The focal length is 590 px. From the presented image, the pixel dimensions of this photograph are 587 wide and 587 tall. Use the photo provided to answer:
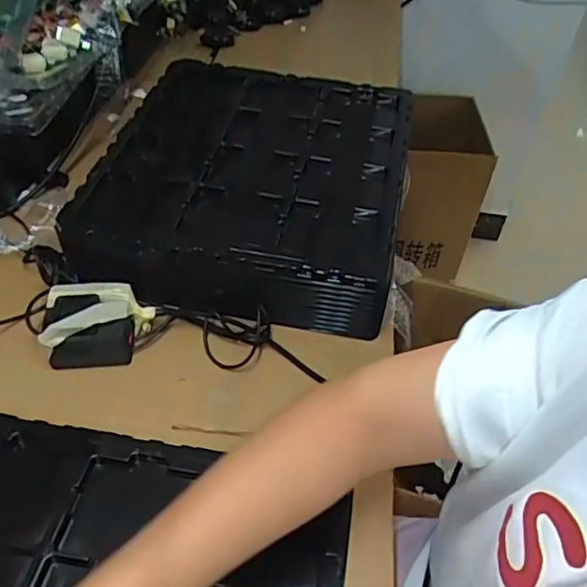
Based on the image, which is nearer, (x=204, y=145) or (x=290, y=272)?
(x=290, y=272)

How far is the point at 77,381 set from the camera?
546 mm

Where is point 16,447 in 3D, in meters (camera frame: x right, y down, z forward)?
(-0.236, 0.131, 0.500)

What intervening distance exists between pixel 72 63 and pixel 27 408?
1.263 feet

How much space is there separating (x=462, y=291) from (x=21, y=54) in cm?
78.0

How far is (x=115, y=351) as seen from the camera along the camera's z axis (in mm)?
559

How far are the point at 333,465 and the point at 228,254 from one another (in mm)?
253

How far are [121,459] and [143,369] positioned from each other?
96 mm

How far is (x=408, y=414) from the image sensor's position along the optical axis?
38.9 centimetres

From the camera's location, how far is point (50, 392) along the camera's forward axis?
0.530m

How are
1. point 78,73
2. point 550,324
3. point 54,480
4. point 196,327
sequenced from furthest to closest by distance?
point 78,73 > point 196,327 > point 54,480 > point 550,324

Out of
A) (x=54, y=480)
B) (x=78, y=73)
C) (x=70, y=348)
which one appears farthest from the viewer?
(x=78, y=73)

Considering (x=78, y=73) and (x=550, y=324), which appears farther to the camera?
(x=78, y=73)

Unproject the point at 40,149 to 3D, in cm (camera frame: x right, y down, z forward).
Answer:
(-31.1, -17.7, 72.0)

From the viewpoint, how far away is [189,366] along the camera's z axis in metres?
0.573

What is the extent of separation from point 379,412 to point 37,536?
0.283 meters

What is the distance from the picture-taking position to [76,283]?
0.578 meters

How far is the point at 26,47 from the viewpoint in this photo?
0.638m

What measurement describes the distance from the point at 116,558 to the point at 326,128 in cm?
55.1

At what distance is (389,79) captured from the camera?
1772 millimetres

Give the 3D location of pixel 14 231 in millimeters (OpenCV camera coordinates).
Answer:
(-323, -72, 681)

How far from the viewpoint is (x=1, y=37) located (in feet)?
2.002
